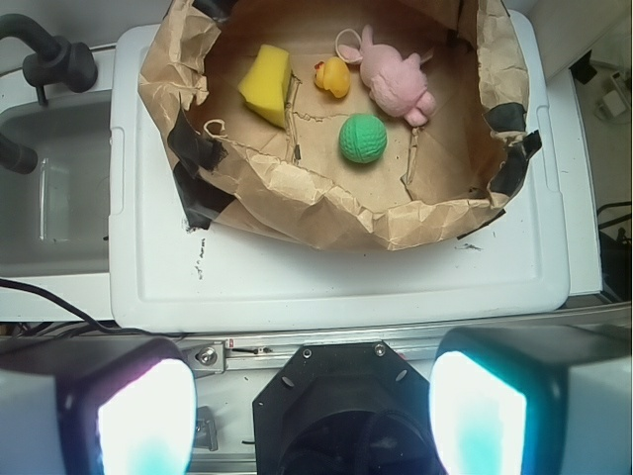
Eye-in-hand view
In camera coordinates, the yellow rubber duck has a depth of 0.275 m.
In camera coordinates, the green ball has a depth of 0.258 m.
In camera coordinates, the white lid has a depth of 0.274 m.
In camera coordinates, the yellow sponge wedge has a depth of 0.266 m.
